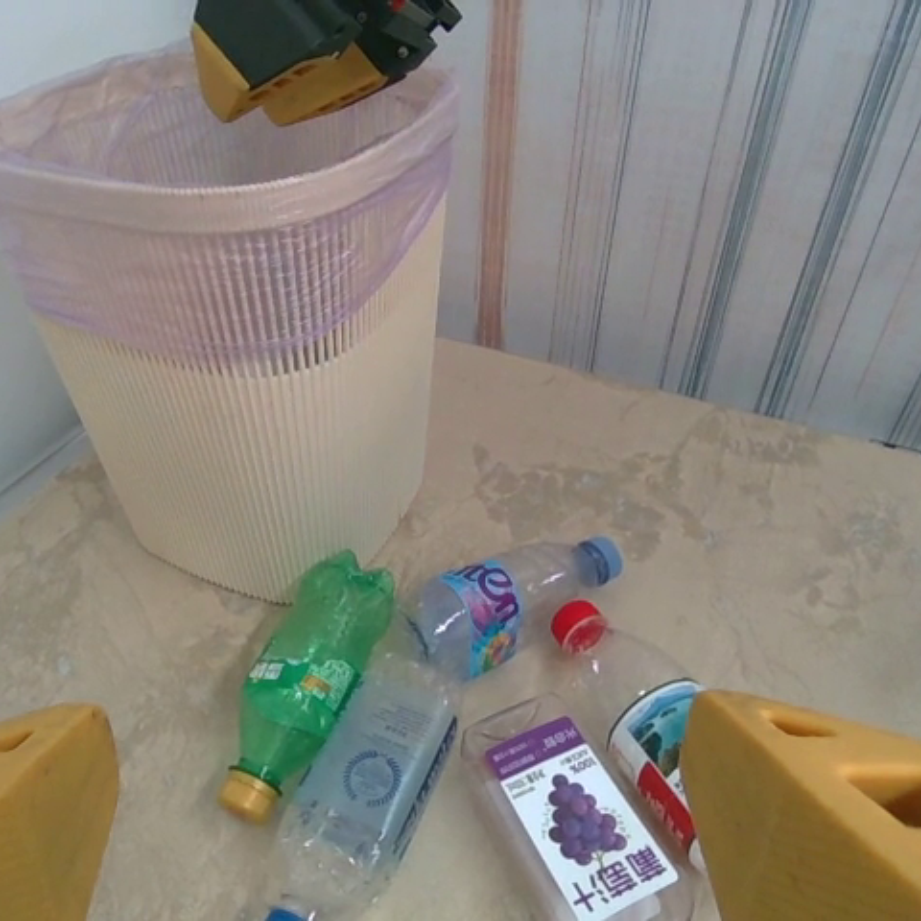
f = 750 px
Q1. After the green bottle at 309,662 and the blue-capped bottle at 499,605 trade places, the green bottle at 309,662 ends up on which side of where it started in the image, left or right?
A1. right

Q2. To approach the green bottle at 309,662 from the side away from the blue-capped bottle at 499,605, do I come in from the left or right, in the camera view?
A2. left

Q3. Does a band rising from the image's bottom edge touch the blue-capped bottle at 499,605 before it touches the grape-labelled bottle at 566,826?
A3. no

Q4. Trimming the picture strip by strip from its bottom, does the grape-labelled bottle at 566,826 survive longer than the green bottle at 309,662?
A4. no

